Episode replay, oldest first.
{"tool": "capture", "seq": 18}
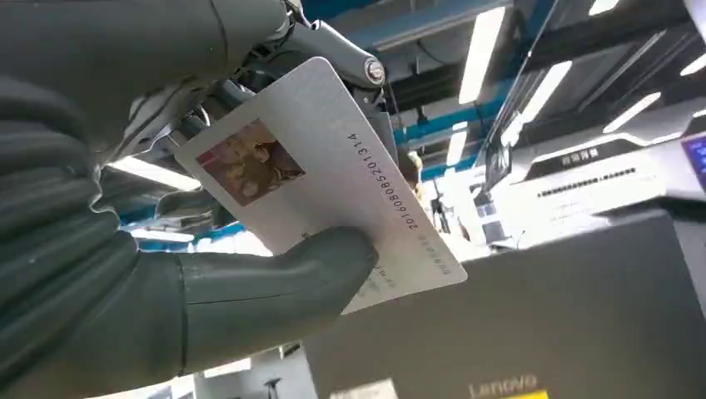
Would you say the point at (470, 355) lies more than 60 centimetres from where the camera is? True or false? false
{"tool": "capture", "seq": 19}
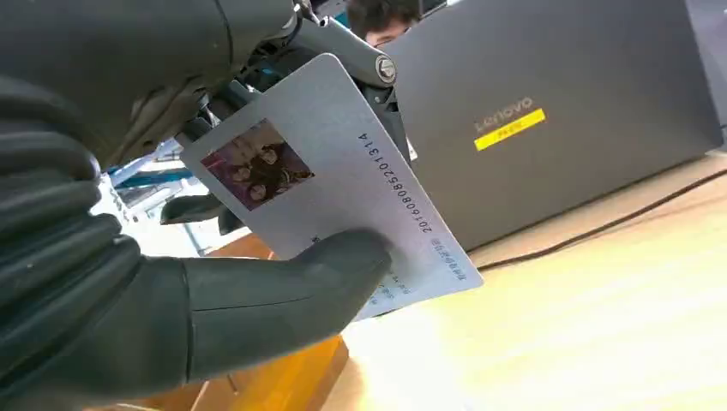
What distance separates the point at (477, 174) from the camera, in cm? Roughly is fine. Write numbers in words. thirty-eight centimetres
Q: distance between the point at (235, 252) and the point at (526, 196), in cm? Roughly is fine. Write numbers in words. twenty-nine centimetres
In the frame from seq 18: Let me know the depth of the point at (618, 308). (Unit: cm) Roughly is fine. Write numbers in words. thirty centimetres
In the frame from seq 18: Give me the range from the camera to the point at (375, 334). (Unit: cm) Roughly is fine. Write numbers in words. thirty-three centimetres
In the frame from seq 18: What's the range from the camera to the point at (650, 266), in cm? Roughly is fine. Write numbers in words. thirty centimetres
